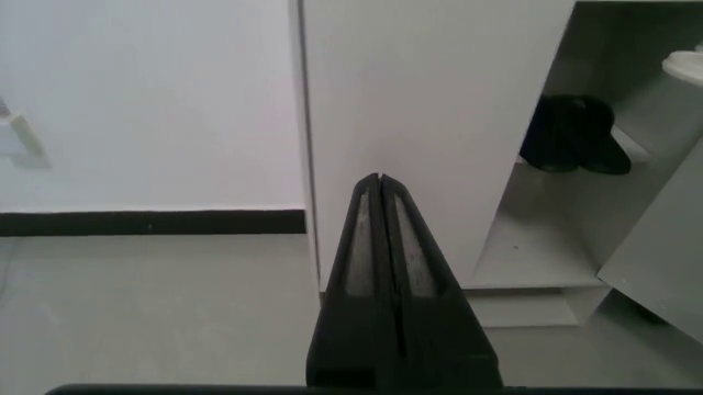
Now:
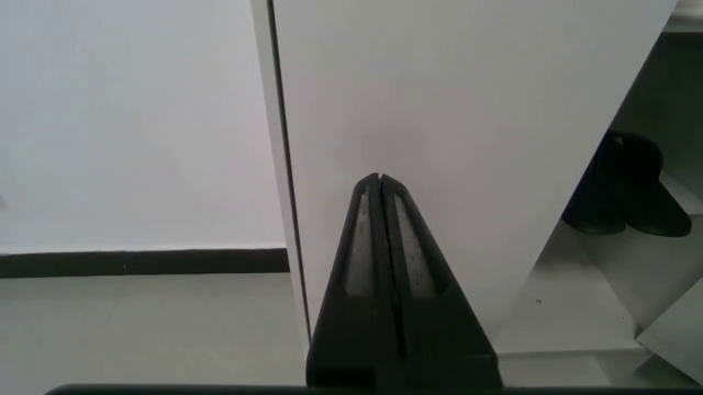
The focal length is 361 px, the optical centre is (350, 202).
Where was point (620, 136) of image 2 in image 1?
[578, 98]
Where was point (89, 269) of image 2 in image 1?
[117, 228]
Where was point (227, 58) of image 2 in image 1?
[248, 33]
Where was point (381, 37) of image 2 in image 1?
out of view
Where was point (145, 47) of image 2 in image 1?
[178, 23]
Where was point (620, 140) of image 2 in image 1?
[577, 102]
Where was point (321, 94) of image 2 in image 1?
[334, 38]
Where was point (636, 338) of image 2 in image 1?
[596, 274]
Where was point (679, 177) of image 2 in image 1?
[627, 132]
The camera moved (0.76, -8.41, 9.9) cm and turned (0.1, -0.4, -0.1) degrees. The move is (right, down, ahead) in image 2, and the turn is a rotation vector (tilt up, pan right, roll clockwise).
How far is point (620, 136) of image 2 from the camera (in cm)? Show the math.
Same point in image 1: (578, 98)
Lens distortion: small
Corrected for the turn = (578, 98) rotated by (-0.1, 0.4, 0.1) degrees = (582, 99)
Parallax in x = 582 - 620 = -38 px
Pixels from centre = 582 - 350 = 232 px
Depth = (focal length * move right - pixels from centre * move ahead) / parallax = (361 * 0.76 - 232 * 9.9) / (-38) = (274.36 - 2296.8) / (-38) = -2022.44 / (-38) = 53.2 cm
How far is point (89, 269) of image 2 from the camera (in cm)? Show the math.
Same point in image 1: (117, 228)
Lens distortion: small
Corrected for the turn = (117, 228) rotated by (-0.1, 0.4, 0.1) degrees = (120, 228)
Parallax in y = 228 - 269 = -41 px
Pixels from centre = 228 - 202 = 26 px
Depth = (focal length * move down - pixels from centre * move ahead) / parallax = (361 * (-8.41) - 26 * 9.9) / (-41) = (-3036.01 - 257.4) / (-41) = -3293.41 / (-41) = 80.3 cm
